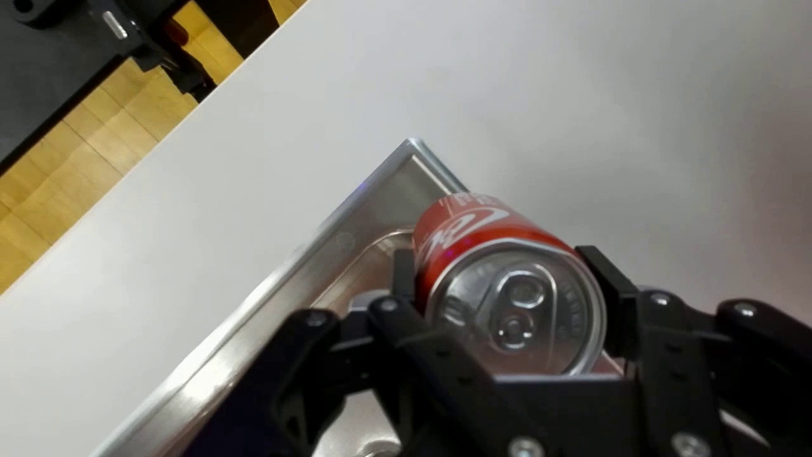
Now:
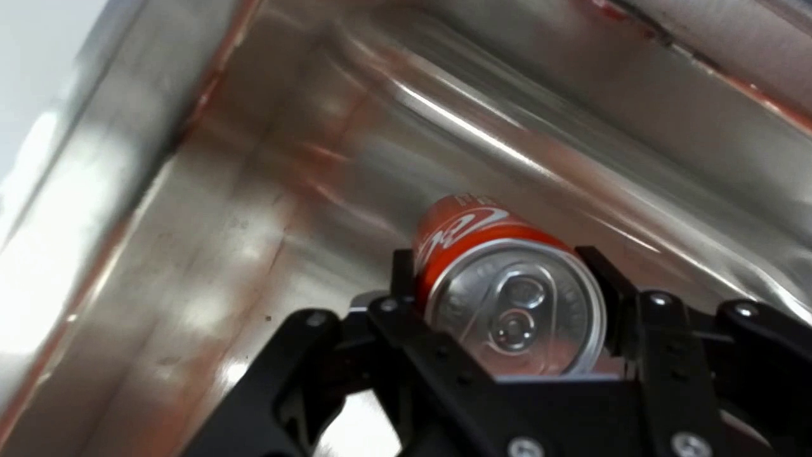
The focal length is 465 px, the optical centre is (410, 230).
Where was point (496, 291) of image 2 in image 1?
moved
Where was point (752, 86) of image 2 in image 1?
hidden
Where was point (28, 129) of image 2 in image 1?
[233, 297]
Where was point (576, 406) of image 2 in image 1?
on the gripper
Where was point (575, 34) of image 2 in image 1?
hidden
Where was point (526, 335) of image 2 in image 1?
moved
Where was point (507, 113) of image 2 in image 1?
hidden
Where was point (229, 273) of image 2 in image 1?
hidden
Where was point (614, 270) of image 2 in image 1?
on the gripper
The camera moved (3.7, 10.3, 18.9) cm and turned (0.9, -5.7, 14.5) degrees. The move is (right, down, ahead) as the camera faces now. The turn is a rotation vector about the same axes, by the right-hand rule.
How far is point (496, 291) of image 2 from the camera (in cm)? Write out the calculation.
In image 1: it moved, so can't triangulate
Depth by eye ≈ 14.7 cm
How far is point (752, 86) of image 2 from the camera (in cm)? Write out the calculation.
In image 1: hidden, so can't triangulate
Depth by eye ≈ 15.4 cm
